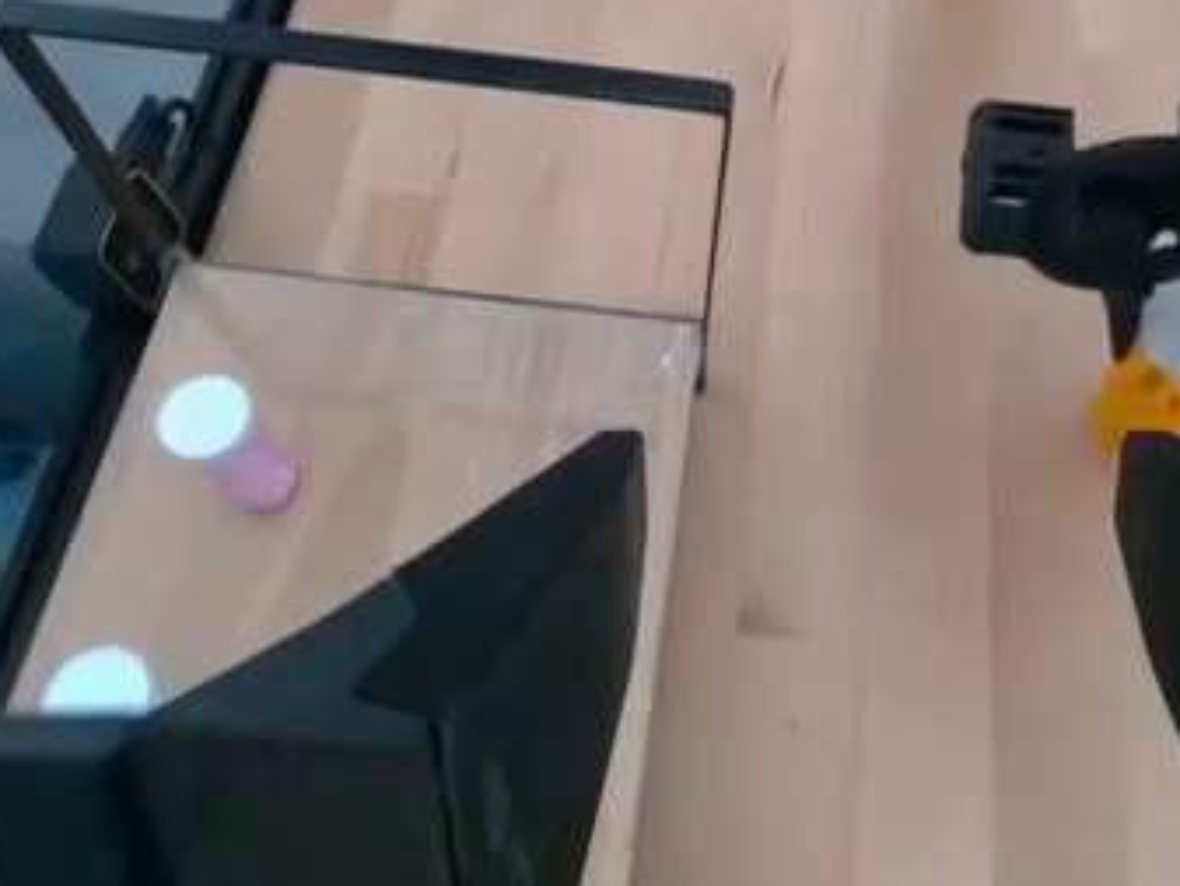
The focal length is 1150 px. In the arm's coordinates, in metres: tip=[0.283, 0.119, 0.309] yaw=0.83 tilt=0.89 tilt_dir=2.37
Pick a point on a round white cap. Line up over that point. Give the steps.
Round white cap: pixel (208, 407)
Going straight down, the gripper lands at: (749, 828)
Gap right in the picture: about -0.164 m
Gap up in the picture: about 0.099 m
Picture right, in the arm's axes = (cos(yaw), sin(yaw)) = (cos(0.83), sin(0.83)) = (0.675, 0.738)
Picture up, in the arm's axes = (-sin(yaw), cos(yaw)) = (-0.738, 0.675)
Move = gap right * picture right + gap up * picture up = -0.164 * (0.675, 0.738) + 0.099 * (-0.738, 0.675) = (-0.184, -0.054) m
Goal = tip + move = (0.283, 0.119) + (-0.184, -0.054) = (0.099, 0.065) m
Distance to move = sqrt((-0.184)^2 + (-0.054)^2) = 0.192 m
Lined up before moving (within 0.02 m)? 0.192 >= 0.02, so no
